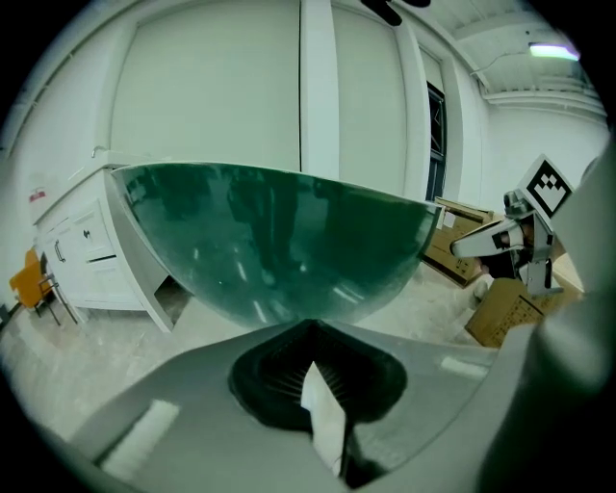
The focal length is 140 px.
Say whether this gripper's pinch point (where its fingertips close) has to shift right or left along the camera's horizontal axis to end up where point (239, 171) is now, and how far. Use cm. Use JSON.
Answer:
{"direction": "left", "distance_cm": 8.9}

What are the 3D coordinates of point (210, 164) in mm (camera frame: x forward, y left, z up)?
(133, 114, 97)

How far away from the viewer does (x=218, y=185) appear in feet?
0.47

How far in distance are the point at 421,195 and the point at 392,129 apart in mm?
628

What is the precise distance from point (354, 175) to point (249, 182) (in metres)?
1.08

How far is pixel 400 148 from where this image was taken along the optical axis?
102.0cm

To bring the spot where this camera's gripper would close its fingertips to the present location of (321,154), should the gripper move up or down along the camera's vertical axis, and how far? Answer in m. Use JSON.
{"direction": "up", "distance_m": 0.623}

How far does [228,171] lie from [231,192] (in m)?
0.02

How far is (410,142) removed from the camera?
976mm

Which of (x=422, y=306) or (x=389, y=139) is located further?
(x=389, y=139)

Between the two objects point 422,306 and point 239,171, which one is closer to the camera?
point 239,171

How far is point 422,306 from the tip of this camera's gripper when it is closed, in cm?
84.2

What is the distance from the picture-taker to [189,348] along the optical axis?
434mm

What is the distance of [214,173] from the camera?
0.14 m

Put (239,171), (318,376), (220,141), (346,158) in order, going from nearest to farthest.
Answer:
(239,171)
(318,376)
(220,141)
(346,158)

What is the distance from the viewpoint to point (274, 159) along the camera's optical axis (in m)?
0.85

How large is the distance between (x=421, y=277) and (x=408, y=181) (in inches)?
34.11

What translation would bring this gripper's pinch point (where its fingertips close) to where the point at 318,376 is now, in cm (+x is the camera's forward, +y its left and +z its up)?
(29.4, -1.8, -38.1)

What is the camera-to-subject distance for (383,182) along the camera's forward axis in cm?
111.2

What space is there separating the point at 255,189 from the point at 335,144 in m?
0.87

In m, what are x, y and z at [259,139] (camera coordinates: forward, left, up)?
(0.769, 0.323, 0.699)

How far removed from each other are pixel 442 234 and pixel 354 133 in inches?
39.16

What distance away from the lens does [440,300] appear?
662 mm

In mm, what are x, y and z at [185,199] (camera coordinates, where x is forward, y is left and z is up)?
(141, 153, 60)

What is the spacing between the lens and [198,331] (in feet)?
1.70

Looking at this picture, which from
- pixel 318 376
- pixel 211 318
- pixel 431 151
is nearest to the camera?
pixel 318 376
